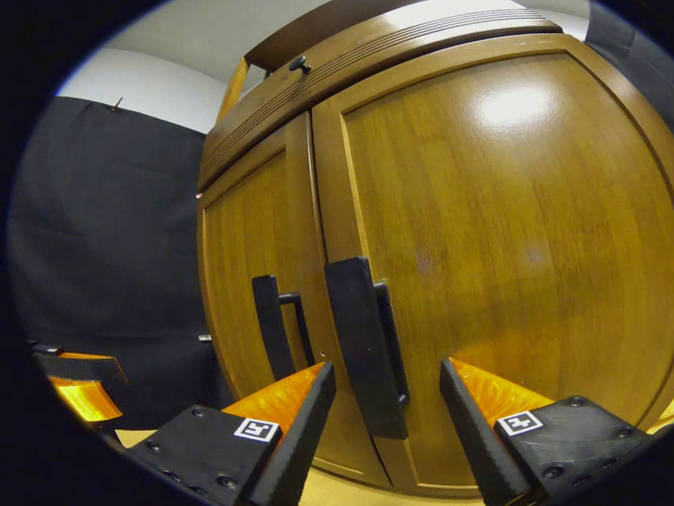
Between the spot at pixel (205,207) and the spot at pixel (235,171), the greater distance from the camera belongs to the spot at pixel (205,207).
The photo places the spot at pixel (277,166) at a depth of 23.9 centimeters.
The Euclidean distance from the spot at pixel (260,382) to the spot at pixel (296,339) measures 12.9 centimeters.
Along the camera's viewing axis, the spot at pixel (351,162) is 17.7 centimeters out.
The distance from the camera to the spot at pixel (452,342) is 12.9 centimeters.
Of the two, the spot at pixel (260,382) and the spot at pixel (296,339), the farther is the spot at pixel (260,382).
